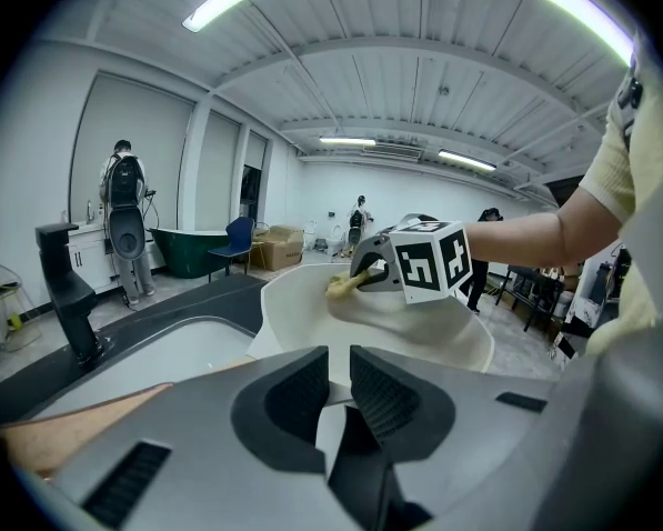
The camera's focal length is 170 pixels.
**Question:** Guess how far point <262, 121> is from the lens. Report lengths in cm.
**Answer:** Approximately 258.6 centimeters

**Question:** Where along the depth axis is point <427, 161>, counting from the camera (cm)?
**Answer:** Approximately 360.0 centimeters

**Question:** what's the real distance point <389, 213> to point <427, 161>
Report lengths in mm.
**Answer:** Approximately 1772 millimeters

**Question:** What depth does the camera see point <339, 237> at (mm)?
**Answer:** Approximately 4151 millimeters

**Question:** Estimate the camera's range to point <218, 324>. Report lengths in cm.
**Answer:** Approximately 27.6 centimeters

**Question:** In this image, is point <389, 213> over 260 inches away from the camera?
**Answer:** No

